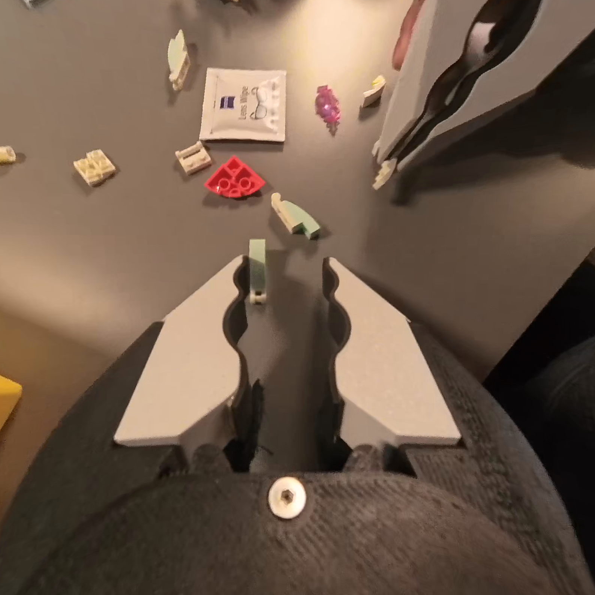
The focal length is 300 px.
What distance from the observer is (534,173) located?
18.1 centimetres

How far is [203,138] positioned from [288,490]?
184 millimetres

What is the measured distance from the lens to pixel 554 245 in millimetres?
171

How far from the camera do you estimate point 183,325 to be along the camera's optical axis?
0.301ft

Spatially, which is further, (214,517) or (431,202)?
(431,202)

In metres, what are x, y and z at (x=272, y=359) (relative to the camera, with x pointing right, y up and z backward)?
(-0.013, -0.030, -0.150)

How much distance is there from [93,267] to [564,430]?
271 mm

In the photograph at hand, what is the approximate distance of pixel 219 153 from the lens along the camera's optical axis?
176 mm

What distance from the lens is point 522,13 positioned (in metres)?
0.13

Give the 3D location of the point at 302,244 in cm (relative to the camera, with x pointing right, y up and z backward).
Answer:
(0.2, 3.0, -16.5)

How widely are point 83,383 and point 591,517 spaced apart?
0.24 m

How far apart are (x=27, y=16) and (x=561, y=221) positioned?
360mm

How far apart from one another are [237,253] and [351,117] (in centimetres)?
11.2

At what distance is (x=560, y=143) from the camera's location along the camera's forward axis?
0.19m

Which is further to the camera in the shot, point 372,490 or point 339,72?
point 339,72

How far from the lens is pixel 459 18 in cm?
12.0

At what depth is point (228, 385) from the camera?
7.4cm

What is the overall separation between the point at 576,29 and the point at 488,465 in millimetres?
167

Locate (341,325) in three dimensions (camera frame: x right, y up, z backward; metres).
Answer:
(0.014, -0.009, -0.103)

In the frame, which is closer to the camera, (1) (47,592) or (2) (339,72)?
(1) (47,592)

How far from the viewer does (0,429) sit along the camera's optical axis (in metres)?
0.14

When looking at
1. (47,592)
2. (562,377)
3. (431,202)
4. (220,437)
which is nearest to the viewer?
(47,592)

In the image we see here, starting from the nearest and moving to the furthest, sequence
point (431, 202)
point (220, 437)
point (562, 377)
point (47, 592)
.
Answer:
point (47, 592), point (220, 437), point (431, 202), point (562, 377)
